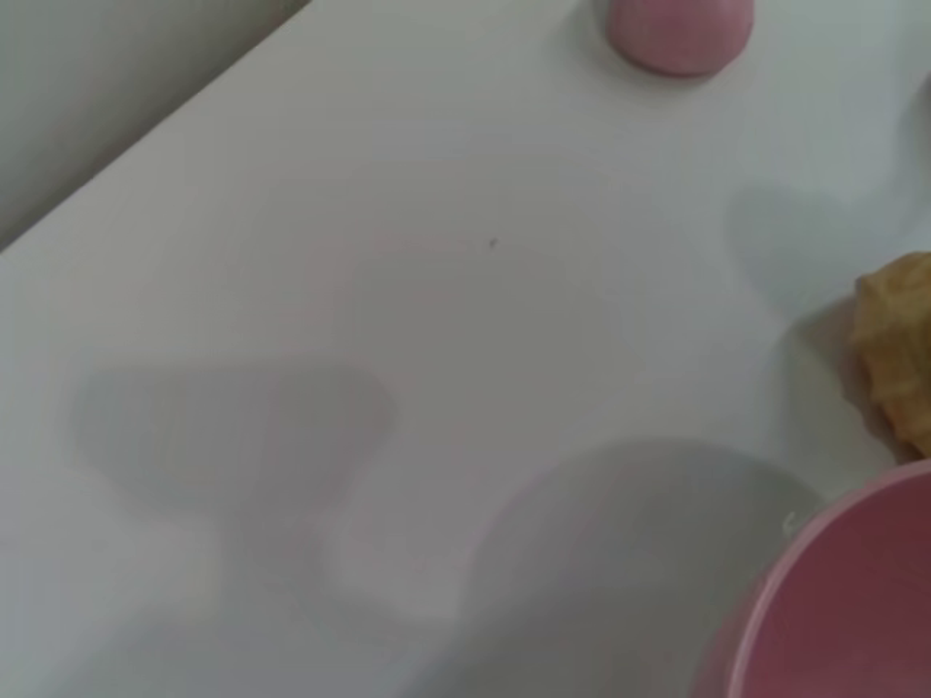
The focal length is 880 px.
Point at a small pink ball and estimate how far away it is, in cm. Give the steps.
Position in the image: (680, 31)
Endpoints: (607, 39), (748, 39)
Size in pixels = 748 − 607 = 141 px
True size ≈ 5.9 cm
Depth = focal length × true size / size in pixels = 880 × 5.9 / 141 = 36.8 cm
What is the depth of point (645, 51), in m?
0.377
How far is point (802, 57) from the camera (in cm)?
39.7
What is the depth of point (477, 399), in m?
0.324
